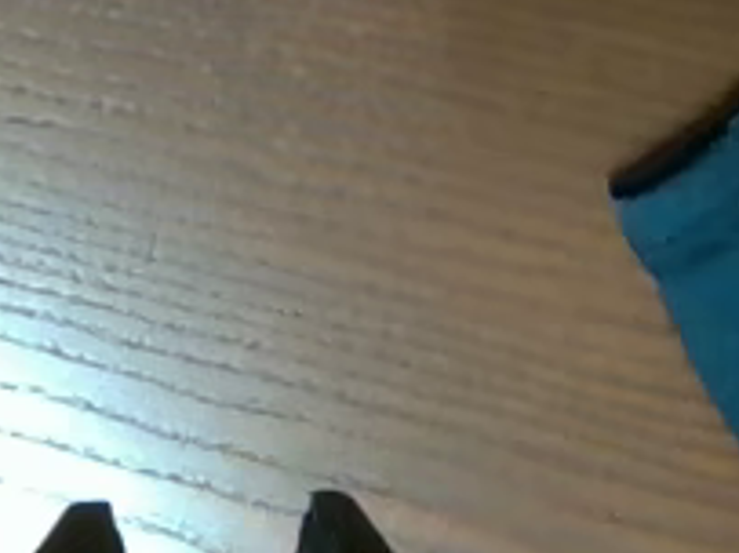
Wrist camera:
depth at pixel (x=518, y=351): 221mm.
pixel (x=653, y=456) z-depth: 228mm.
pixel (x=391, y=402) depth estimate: 221mm.
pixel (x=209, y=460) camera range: 220mm.
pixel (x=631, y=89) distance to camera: 213mm.
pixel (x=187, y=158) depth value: 208mm.
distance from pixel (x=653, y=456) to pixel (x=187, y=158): 101mm.
